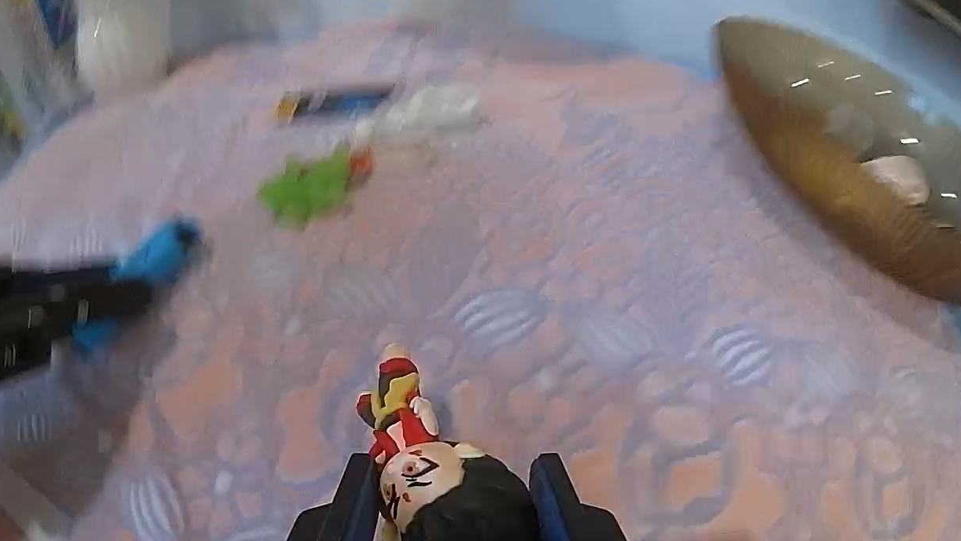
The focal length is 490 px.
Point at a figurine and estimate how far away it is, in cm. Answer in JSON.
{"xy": [463, 515], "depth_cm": 9.8}
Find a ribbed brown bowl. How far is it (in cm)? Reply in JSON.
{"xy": [791, 85], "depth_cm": 24.9}
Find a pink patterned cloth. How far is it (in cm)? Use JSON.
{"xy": [599, 280], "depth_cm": 19.3}
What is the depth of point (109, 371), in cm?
17.9
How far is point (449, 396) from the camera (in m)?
0.167
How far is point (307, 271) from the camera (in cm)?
20.5
